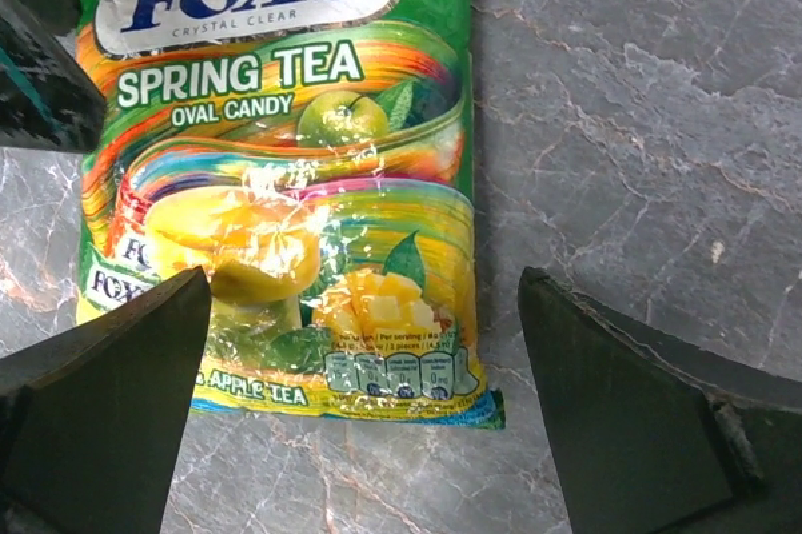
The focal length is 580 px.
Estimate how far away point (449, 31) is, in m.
0.15
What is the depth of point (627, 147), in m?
0.16
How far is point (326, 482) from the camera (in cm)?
18.1
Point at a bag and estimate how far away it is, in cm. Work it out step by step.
Pixel: (274, 60)
Endpoints: (84, 174), (470, 151)
Size in pixels = sqrt((470 - 84)^2 + (174 - 151)^2) = 387 px
Physical size: about 11.2 cm
Distance from the camera = focal length * physical size / size in pixels = 580 * 11.2 / 387 = 16.8 cm
